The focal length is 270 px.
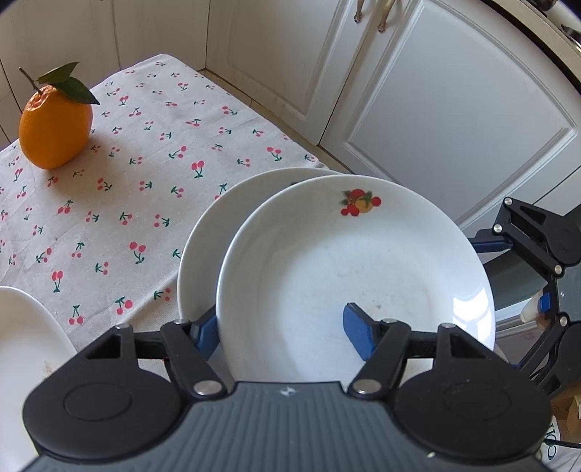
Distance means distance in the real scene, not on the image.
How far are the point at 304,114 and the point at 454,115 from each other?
48.7 centimetres

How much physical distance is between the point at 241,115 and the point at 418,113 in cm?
51.5

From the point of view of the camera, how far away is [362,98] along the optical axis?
0.64m

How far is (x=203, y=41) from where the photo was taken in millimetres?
830

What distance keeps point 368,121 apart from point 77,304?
76.4 cm

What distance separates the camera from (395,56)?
0.49m

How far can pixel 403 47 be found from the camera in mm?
460

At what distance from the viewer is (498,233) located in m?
0.16

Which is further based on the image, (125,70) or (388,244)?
(125,70)

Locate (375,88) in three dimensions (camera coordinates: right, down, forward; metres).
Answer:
(0.230, -0.405, 0.595)

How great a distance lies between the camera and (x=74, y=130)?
16.8cm

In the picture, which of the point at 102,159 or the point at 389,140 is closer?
the point at 102,159

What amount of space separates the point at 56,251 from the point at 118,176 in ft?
0.28

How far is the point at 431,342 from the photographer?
0.275 ft

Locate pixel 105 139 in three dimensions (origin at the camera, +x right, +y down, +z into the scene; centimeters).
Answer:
(-18.3, -10.5, 21.3)

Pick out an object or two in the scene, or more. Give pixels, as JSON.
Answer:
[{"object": "shallow white dish", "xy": [22, 345]}]

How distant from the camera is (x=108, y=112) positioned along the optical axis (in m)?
0.23

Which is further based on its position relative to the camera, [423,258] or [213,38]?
[213,38]
